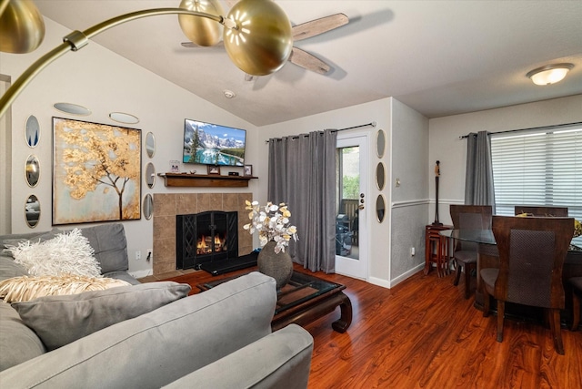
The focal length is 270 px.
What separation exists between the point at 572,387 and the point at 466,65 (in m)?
2.61

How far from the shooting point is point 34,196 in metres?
2.94

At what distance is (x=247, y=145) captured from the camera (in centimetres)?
492

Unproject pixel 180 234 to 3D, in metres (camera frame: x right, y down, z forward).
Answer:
(-1.64, 0.59, 4.02)

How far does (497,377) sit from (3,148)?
492cm

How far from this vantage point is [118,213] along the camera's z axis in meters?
3.47

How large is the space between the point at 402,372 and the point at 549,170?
132 inches

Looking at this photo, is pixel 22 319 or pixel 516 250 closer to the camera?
pixel 22 319

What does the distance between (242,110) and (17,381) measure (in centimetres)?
426

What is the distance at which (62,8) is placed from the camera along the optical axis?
109 inches

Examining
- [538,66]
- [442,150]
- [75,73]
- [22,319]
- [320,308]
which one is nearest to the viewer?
[22,319]

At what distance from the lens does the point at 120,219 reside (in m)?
3.49

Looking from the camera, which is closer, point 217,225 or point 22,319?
point 22,319

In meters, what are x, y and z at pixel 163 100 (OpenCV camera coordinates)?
(-1.81, -1.33, 3.85)

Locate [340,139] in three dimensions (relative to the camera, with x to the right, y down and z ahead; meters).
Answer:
(0.71, -0.79, 3.91)

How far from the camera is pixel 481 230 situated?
3178mm

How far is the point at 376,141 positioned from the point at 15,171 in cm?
407

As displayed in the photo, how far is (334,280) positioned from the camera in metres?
3.70

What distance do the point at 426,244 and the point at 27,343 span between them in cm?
427

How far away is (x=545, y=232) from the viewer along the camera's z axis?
2020 millimetres

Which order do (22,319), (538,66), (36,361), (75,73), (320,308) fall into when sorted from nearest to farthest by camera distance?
(36,361) → (22,319) → (320,308) → (538,66) → (75,73)

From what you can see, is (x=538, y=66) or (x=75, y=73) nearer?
(x=538, y=66)

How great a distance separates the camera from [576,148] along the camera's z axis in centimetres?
328
